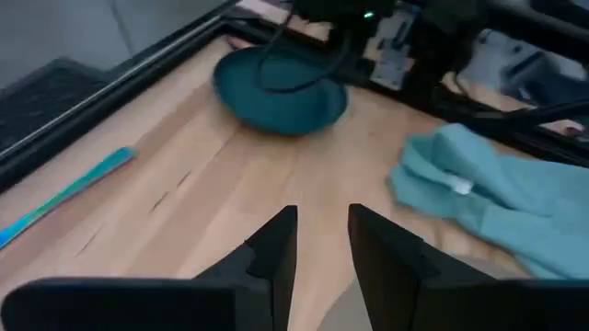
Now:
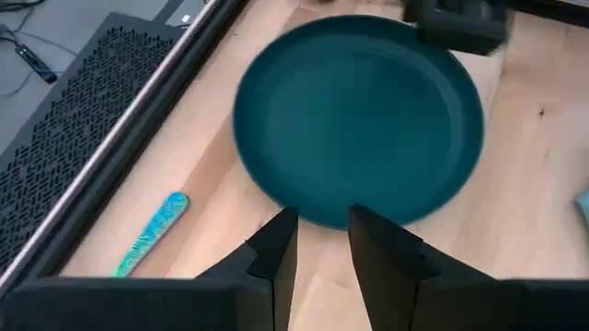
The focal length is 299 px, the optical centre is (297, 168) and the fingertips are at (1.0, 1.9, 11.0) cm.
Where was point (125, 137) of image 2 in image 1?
[84, 111]
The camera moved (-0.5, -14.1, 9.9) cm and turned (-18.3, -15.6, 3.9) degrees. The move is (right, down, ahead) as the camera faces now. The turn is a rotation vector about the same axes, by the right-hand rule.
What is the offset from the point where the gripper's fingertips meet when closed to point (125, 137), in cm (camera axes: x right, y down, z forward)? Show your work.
Match in image 1: (84, 111)
Lens distortion: small
Corrected for the turn = (84, 111) rotated by (18.3, 15.6, -3.9) degrees = (168, 31)
Disparity in y = 31 - 137 = -106 px
Pixels from centre = 31 - 168 = -137 px
Depth = (focal length × move down - pixels from centre × move ahead) / disparity = (299 × (-14.1) - (-137) × 9.9) / (-106) = (-4215.9 - (-1356.3)) / (-106) = -2859.6 / (-106) = 27.0 cm
Right of the camera = (x - centre x) × depth / focal length = (125 - 297) × 27.0 / 299 = -15.5 cm
Down from the camera = (y - centre y) × depth / focal length = (137 - 168) × 27.0 / 299 = -2.8 cm
Offset = (right, down, depth) - fingertips = (-15.5, -2.8, 27.0) - (1.0, 1.9, 11.0) = (-16.5, -4.7, 16.0) cm
Between the fingers? no
